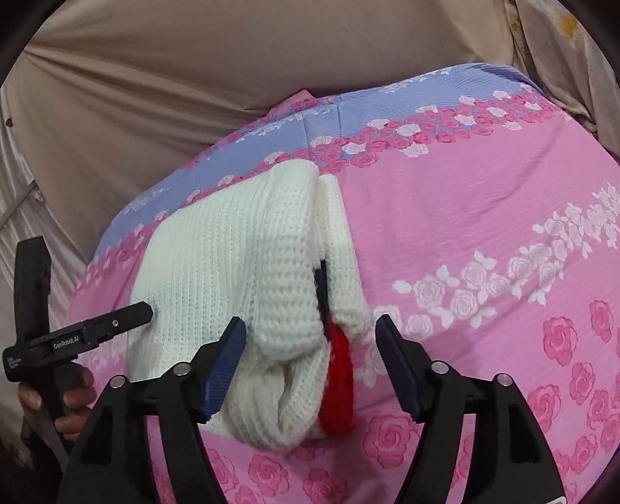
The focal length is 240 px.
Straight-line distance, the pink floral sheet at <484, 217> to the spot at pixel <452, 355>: 13 cm.
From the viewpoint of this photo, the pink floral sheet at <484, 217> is 17 cm away.
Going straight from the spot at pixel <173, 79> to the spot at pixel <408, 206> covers 63 cm.
